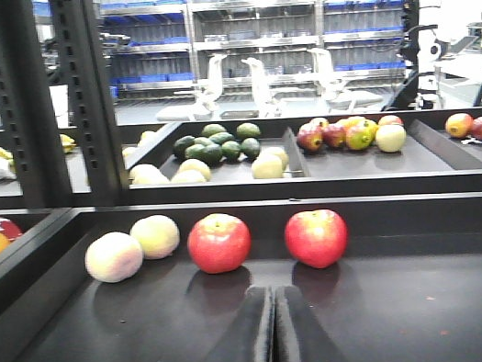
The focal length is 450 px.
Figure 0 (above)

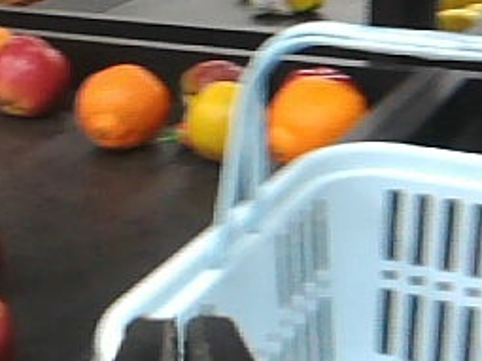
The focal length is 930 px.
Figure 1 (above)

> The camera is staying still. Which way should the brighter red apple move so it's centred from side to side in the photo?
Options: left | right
right
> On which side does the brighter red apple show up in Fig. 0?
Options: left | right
right
